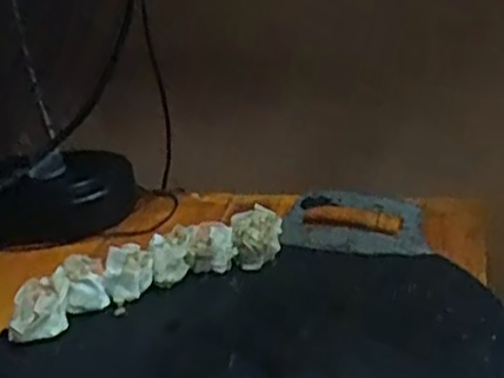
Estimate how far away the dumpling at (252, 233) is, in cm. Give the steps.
Edges: (255, 203), (255, 270)
True size ≈ 5.0 cm
Size in pixels = 270 − 203 = 67 px
Focal length ≈ 770 px
Distance = focal length × true size ÷ size in pixels = 770 × 5.0 ÷ 67 = 57.5 cm
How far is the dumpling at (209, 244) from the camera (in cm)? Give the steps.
Edges: (212, 221), (213, 272)
True size ≈ 3.8 cm
Size in pixels = √((213 − 212)² + (272 − 221)²) = 51 px
Distance = focal length × true size ÷ size in pixels = 770 × 3.8 ÷ 51 = 57.4 cm
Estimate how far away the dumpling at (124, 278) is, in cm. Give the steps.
Edges: (128, 243), (127, 302)
True size ≈ 4.2 cm
Size in pixels = √((128 − 127)² + (302 − 243)²) = 59 px
Distance = focal length × true size ÷ size in pixels = 770 × 4.2 ÷ 59 = 54.8 cm
